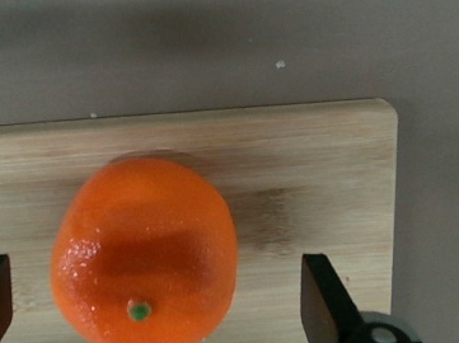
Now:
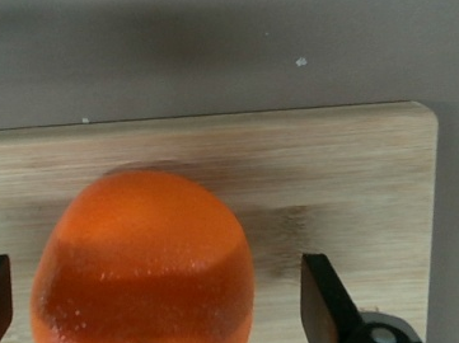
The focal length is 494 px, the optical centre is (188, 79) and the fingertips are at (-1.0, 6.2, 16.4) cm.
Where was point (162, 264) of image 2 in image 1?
[160, 233]
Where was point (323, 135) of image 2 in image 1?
[299, 127]
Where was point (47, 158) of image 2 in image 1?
[61, 148]
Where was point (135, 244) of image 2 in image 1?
[137, 217]
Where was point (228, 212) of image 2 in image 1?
[215, 192]
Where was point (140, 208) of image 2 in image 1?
[141, 189]
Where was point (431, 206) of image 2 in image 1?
[393, 189]
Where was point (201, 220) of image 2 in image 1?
[192, 198]
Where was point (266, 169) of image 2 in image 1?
[249, 157]
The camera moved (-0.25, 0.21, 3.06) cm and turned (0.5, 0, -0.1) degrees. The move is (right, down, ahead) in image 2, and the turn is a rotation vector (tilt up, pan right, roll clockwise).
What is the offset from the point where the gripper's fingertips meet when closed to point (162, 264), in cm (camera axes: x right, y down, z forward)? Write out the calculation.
In image 1: (160, 233)
Lens distortion: small
Corrected for the turn = (160, 233) rotated by (-0.5, 0, 0.1) degrees = (160, 238)
Shift in y = 238 - 264 = -26 px
Pixels from centre = 238 - 79 = 159 px
Depth = (focal length * move down - pixels from centre * move ahead) / shift = (494 * 0.21 - 159 * 3.06) / (-26) = (103.74 - 486.54) / (-26) = -382.8 / (-26) = 14.7 cm
Right of the camera = (x - centre x) * depth / focal length = (162 - 188) * 14.7 / 494 = -0.8 cm
Down from the camera = (y - centre y) * depth / focal length = (264 - 79) * 14.7 / 494 = 5.5 cm
From the fingertips = (right, down, depth) - fingertips = (-0.8, 5.5, 14.7) - (-1.0, 6.2, 16.4) = (0.2, -0.7, -1.7) cm
Would the fingertips close on that exact spot? yes
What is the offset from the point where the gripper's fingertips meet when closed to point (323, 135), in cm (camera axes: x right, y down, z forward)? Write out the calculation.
In image 1: (299, 127)
Lens distortion: small
Corrected for the turn = (299, 127) rotated by (-0.5, 0, 0.1) degrees = (299, 132)
Shift in x = 299 - 323 = -24 px
Pixels from centre = 299 - 188 = 111 px
Depth = (focal length * move right - pixels from centre * move ahead) / shift = (494 * (-0.25) - 111 * 3.06) / (-24) = (-123.5 - 339.66) / (-24) = -463.16 / (-24) = 19.3 cm
Right of the camera = (x - centre x) * depth / focal length = (323 - 188) * 19.3 / 494 = 5.3 cm
Down from the camera = (y - centre y) * depth / focal length = (135 - 79) * 19.3 / 494 = 2.2 cm
From the fingertips = (right, down, depth) - fingertips = (5.3, 2.2, 19.3) - (-1.0, 6.2, 16.4) = (6.3, -4.0, 2.9) cm
Would the fingertips close on that exact spot? no
